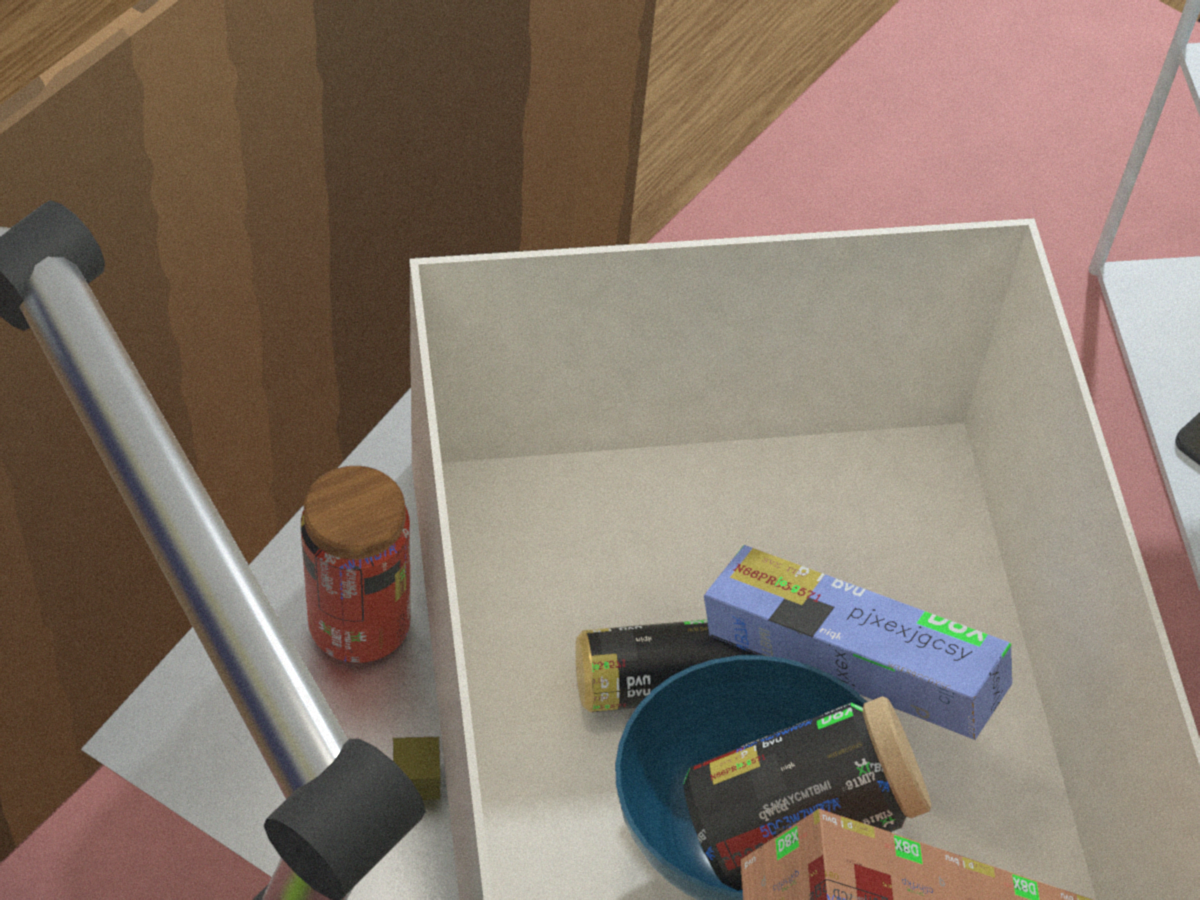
Is it more than 3 ft from the camera to the box seen at x=861, y=640?
Yes
Depth of the cube seen at x=420, y=763 from the viewer?
4.7 ft
Who's farther from the camera here, the jar seen at x=805, y=779 or point x=1179, y=659?
Point x=1179, y=659
depth of point x=598, y=573
5.1 ft
